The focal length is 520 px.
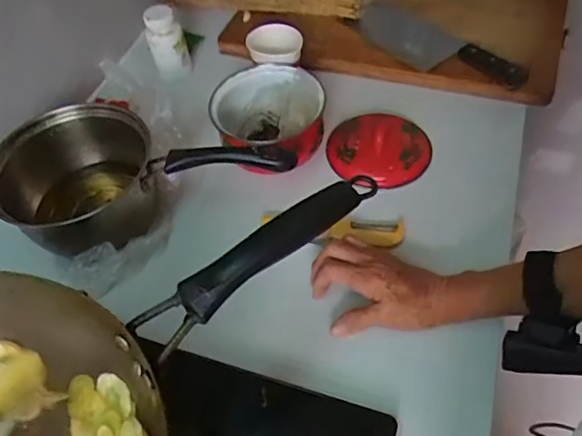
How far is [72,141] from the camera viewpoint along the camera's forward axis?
0.605 m

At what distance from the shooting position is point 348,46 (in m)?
0.769

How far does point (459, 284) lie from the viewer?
1.577 feet

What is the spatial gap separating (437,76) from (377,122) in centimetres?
13.1

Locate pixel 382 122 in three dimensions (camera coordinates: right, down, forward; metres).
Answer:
(0.116, -0.120, 0.655)

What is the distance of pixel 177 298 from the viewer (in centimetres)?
35.8

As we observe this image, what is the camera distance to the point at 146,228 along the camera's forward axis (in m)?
0.568

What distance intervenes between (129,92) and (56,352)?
0.400m

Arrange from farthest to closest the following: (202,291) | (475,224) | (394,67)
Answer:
(475,224), (394,67), (202,291)

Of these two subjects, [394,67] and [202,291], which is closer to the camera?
[202,291]

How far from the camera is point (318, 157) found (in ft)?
2.068

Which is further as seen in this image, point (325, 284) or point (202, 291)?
point (325, 284)

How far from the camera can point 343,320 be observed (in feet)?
1.645

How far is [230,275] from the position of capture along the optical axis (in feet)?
1.155

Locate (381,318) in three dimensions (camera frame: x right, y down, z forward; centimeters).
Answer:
(8.5, 9.5, 48.8)

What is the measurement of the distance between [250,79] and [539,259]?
407mm

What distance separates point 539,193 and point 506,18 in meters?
0.480

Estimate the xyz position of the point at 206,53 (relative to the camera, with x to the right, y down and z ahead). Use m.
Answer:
(-0.131, -0.254, 0.802)

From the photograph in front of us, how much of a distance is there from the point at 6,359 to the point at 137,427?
0.414 feet

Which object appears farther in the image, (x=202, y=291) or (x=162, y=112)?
(x=162, y=112)

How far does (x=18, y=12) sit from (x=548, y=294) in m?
0.700

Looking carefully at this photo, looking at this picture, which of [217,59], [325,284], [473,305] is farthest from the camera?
[217,59]

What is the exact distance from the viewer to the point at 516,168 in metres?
0.894
